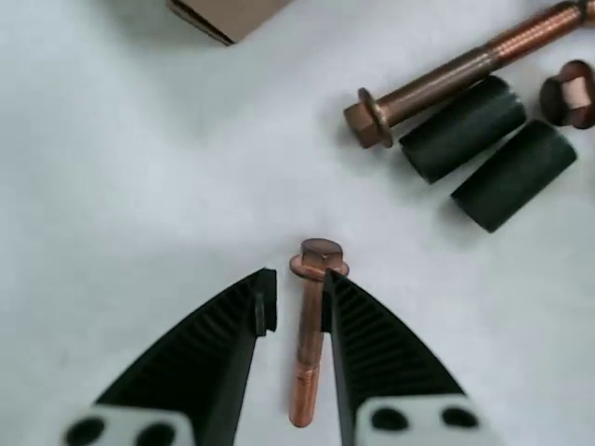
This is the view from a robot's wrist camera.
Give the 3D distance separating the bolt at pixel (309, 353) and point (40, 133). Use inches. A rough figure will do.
5 inches.

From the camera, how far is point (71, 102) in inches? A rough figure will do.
6 inches.

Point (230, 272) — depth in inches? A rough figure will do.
6 inches.

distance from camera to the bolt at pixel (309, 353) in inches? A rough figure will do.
6 inches.

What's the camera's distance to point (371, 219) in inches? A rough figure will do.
6 inches.

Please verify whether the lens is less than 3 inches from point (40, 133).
No.

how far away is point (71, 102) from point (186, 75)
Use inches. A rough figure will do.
2 inches.

